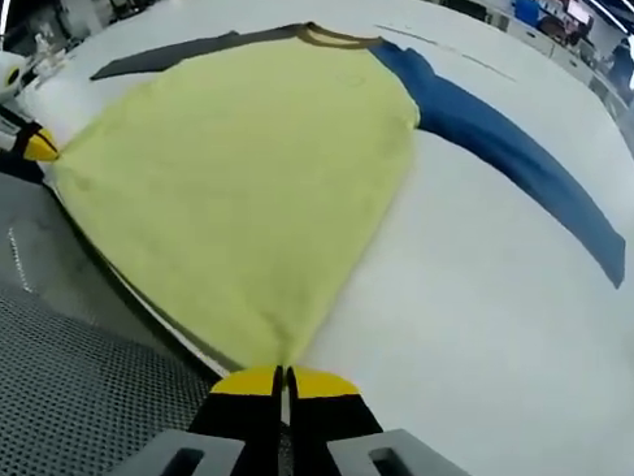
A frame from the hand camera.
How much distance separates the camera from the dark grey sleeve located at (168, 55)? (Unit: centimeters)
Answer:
36.5 centimeters
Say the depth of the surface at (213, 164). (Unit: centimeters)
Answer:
20.5 centimeters
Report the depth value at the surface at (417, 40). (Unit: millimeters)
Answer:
382 millimeters
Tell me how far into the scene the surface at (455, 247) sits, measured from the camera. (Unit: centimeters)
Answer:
17.4 centimeters
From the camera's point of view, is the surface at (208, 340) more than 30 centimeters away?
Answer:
no
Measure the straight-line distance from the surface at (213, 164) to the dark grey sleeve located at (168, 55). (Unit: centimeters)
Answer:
36.7 centimeters
